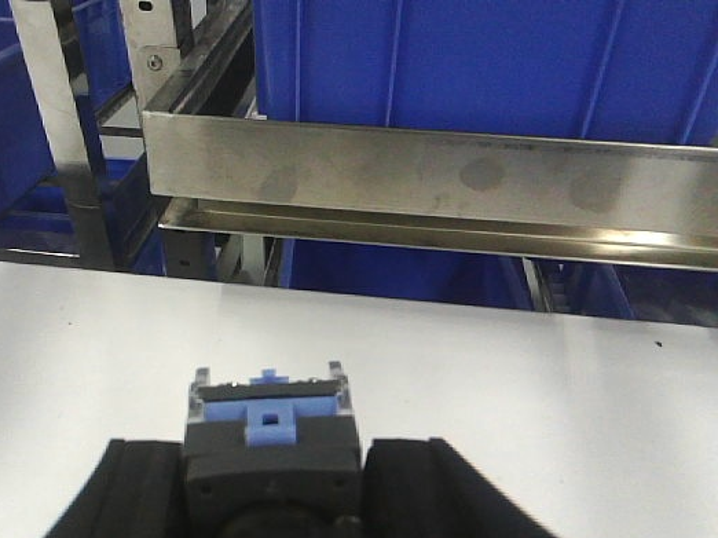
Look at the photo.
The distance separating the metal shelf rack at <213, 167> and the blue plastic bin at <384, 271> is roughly 69.9 cm.
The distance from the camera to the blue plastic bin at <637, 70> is 45.3 cm.
